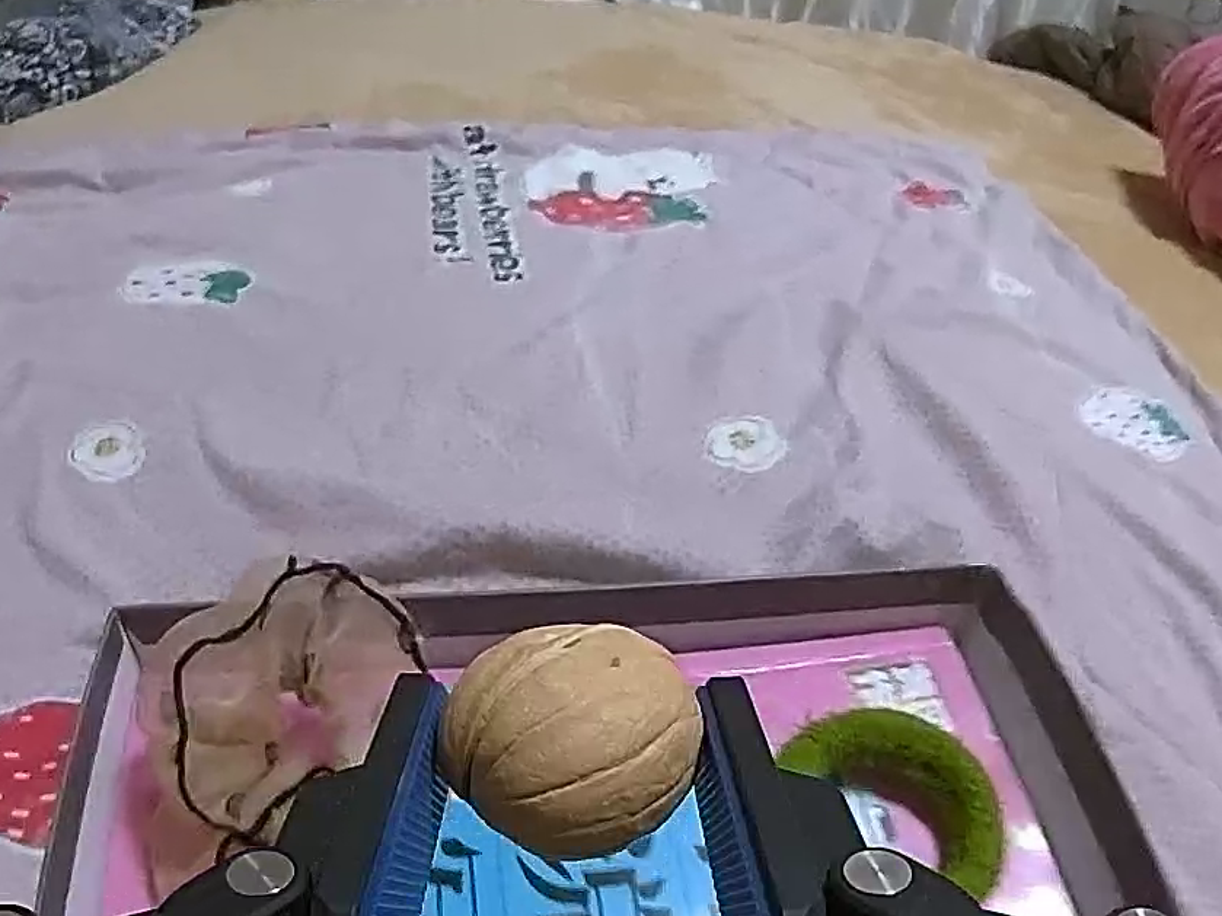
Would you say the walnut is wider than 6 centimetres?
Options: No | Yes
No

Measure the straight-line distance from the walnut at pixel (x=568, y=736) to the lilac strawberry-print blanket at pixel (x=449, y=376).
Options: 59.2 centimetres | 17.2 centimetres | 9.3 centimetres | 31.9 centimetres
31.9 centimetres

